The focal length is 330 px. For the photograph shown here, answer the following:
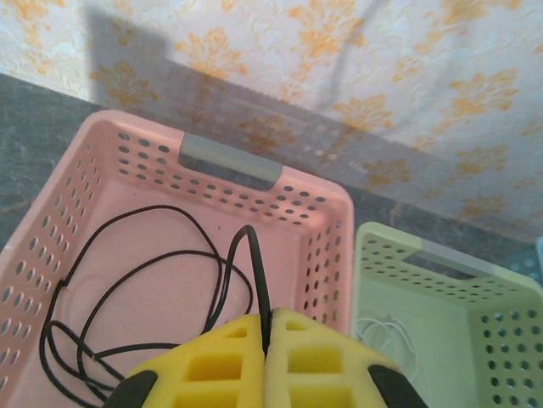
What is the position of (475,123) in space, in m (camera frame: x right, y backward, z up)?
(0.189, -0.300, 0.073)

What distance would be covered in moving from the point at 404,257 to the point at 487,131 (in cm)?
14.1

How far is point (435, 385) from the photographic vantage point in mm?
320

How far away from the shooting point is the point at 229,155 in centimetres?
25.2

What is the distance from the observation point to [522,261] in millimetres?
352

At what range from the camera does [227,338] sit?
0.07 m

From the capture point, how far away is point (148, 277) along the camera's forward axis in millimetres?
271

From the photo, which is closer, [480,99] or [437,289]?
[480,99]

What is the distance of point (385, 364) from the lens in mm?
64

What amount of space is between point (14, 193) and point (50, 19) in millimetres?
139

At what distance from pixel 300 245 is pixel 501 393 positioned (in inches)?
9.23

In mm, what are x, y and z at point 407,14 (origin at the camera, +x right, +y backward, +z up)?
(95, -225, 129)

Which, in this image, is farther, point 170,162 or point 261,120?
point 261,120

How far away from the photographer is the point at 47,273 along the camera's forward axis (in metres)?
0.22

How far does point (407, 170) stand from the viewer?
368mm

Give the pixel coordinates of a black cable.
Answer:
(257, 272)

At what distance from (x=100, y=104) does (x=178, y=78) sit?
0.09 m

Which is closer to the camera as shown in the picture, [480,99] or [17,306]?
[17,306]
